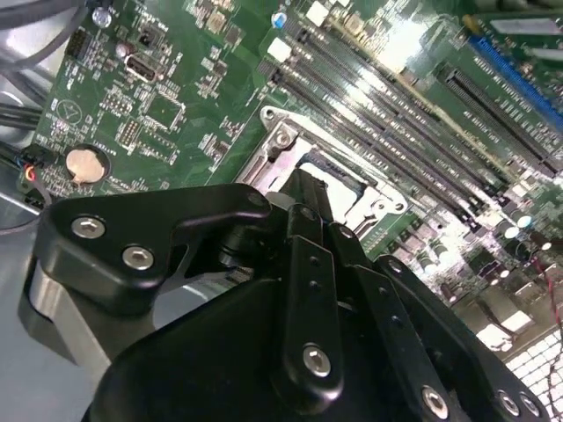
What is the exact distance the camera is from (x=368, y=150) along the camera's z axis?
19.2 centimetres

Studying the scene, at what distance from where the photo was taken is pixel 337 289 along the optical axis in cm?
10.3

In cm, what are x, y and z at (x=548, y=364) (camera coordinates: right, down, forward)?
(16.1, 9.3, 20.7)

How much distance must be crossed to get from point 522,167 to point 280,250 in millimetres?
175

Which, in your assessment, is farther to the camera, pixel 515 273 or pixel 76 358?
pixel 515 273

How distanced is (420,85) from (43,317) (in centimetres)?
18.3

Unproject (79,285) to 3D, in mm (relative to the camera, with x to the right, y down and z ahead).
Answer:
(-39, 15, 68)

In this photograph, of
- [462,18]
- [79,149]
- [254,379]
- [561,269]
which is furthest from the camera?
[561,269]

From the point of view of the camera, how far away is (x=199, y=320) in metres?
0.068

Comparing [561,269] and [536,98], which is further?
[561,269]

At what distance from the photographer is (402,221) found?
0.711 ft

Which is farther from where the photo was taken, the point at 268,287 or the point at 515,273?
the point at 515,273

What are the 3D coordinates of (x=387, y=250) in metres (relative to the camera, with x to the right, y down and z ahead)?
(0.069, 0.027, 0.225)

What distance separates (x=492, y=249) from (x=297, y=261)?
0.195 m

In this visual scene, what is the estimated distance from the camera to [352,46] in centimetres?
16.6

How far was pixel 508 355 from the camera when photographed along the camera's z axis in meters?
0.227

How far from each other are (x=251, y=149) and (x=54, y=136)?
0.107 meters

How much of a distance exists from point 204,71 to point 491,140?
16.0 cm

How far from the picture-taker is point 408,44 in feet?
0.552

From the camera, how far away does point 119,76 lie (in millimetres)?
174

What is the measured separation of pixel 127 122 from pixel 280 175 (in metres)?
0.086

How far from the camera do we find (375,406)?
67mm

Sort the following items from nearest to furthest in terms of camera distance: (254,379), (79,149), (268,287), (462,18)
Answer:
(254,379), (268,287), (462,18), (79,149)
